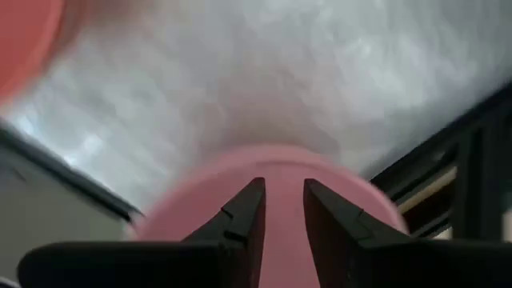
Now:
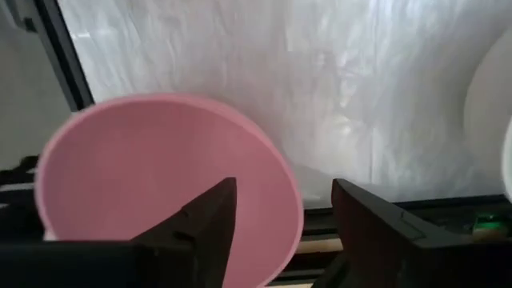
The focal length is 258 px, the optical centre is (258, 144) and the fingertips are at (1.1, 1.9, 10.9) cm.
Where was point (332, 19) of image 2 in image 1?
out of view
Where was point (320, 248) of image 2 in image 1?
[426, 195]
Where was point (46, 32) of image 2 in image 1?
[48, 173]
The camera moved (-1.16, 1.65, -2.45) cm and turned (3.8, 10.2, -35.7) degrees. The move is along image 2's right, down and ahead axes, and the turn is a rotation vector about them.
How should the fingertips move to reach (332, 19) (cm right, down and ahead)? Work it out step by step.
In image 1: out of view, so can't triangulate
Depth ~ 18.0 cm
Right of the camera = (x - centre x) * depth / focal length = (332 - 258) * 18.0 / 258 = 5.2 cm
Down from the camera = (y - centre y) * depth / focal length = (19 - 144) * 18.0 / 258 = -8.7 cm
Offset = (right, down, depth) - fingertips = (5.2, -8.7, 18.0) - (1.1, 1.9, 10.9) = (4.1, -10.6, 7.1) cm
Between the fingers? no
